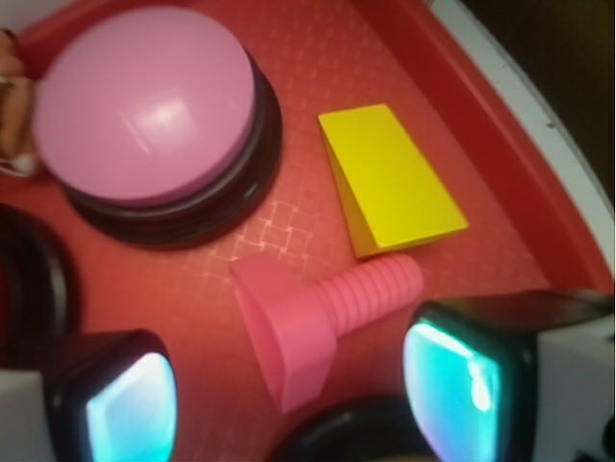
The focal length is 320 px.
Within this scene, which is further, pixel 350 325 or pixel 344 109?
pixel 344 109

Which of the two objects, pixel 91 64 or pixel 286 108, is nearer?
pixel 91 64

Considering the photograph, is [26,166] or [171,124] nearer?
[171,124]

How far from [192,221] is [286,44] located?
0.09 metres

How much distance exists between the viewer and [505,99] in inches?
5.65

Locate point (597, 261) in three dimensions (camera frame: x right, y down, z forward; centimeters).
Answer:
(11.5, 1.0, 10.8)

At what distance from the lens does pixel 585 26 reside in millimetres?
138

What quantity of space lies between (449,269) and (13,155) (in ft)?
0.56

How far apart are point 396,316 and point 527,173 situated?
7.4cm

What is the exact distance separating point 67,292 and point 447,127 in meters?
0.17

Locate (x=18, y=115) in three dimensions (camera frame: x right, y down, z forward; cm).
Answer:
(-10.0, -4.4, 10.6)

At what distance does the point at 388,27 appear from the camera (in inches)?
5.41

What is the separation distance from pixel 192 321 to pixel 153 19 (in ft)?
0.34

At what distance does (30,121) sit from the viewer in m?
0.11

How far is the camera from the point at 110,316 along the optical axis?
112mm

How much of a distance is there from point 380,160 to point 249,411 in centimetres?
9.9

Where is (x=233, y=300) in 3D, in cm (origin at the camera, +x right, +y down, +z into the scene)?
(-2.1, 2.4, 11.5)

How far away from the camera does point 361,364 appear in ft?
0.37

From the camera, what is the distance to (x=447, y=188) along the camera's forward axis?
127mm

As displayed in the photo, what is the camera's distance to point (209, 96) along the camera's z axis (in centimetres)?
9.4

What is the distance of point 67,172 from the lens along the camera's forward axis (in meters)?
0.09
